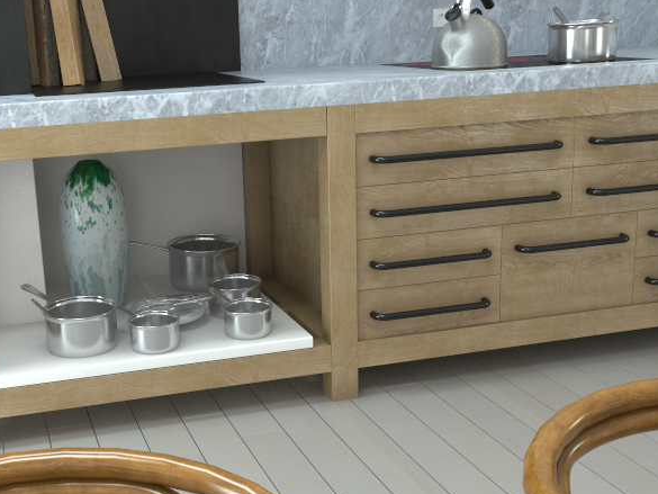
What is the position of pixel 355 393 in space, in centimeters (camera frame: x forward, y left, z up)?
(309, -8, -45)

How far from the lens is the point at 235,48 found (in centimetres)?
360

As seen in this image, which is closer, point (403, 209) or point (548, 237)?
point (403, 209)

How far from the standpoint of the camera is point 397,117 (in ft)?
9.66

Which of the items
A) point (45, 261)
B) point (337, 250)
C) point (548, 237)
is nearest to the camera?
point (337, 250)

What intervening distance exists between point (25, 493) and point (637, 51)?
3.41 m

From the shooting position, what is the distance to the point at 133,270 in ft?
12.2

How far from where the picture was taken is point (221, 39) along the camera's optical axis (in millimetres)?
3580

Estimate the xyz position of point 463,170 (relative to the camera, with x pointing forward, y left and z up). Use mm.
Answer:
(3069, -404, 229)

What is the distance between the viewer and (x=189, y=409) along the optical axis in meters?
3.02

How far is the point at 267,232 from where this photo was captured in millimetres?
3808

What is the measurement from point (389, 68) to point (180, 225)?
0.98 m

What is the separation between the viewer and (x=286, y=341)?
9.74 feet

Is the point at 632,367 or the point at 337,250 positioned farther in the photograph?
the point at 632,367

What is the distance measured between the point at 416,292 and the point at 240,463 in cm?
81

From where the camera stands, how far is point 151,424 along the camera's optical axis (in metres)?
2.90

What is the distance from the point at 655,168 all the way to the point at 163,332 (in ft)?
5.44

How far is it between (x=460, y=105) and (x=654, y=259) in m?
0.90

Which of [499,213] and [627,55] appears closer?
[499,213]

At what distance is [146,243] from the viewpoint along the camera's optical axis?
11.7ft

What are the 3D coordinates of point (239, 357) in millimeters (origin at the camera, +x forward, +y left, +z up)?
(2931, 266, -326)

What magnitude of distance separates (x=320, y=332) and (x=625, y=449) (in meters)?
0.96

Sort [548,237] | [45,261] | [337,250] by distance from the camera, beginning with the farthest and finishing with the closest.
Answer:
[45,261] → [548,237] → [337,250]
